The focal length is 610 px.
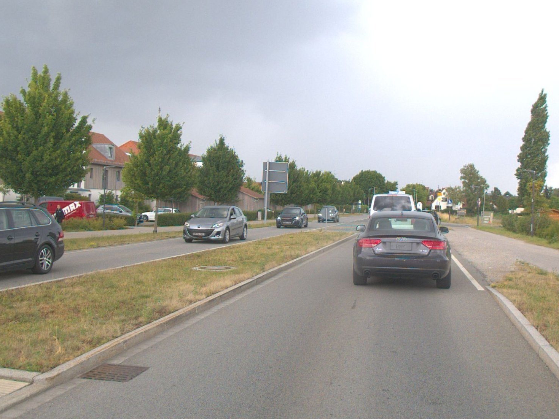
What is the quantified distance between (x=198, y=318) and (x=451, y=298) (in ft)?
14.6

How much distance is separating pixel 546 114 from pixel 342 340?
73.0 m

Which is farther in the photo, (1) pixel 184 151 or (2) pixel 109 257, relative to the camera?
(1) pixel 184 151

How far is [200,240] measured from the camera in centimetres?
2630

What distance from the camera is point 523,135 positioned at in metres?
74.7

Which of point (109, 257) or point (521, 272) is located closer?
point (521, 272)

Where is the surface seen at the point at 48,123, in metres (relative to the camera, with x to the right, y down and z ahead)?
(-9.09, -3.26, 24.08)

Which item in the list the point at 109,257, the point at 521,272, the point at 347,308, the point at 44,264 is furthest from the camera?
the point at 109,257

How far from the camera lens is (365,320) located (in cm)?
827

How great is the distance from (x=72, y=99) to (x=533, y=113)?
61452mm

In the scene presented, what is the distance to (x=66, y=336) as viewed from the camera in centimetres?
663

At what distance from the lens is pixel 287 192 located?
5904 centimetres

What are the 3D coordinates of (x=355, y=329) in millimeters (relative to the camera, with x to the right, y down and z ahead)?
(946, 1413, 7626)

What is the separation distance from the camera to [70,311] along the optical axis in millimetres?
8188

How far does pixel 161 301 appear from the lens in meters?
8.83

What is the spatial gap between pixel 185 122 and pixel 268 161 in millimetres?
21813

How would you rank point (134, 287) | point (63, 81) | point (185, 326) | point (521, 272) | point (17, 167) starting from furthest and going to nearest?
point (63, 81) > point (17, 167) > point (521, 272) > point (134, 287) > point (185, 326)

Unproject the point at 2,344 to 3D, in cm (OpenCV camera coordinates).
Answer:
(-270, 125, 599)

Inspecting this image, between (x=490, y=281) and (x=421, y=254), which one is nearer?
(x=421, y=254)

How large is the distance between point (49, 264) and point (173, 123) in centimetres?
2550

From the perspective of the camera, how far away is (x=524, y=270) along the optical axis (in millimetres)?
16028

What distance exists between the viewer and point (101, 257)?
17466mm

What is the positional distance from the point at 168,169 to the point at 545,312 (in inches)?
1166
